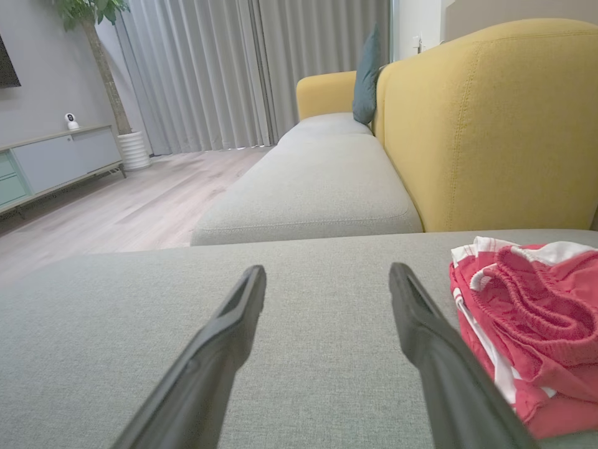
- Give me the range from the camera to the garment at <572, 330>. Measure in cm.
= 19
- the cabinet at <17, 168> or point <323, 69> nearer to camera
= cabinet at <17, 168>
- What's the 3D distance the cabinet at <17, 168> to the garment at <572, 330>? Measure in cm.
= 287
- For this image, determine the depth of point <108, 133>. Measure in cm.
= 296
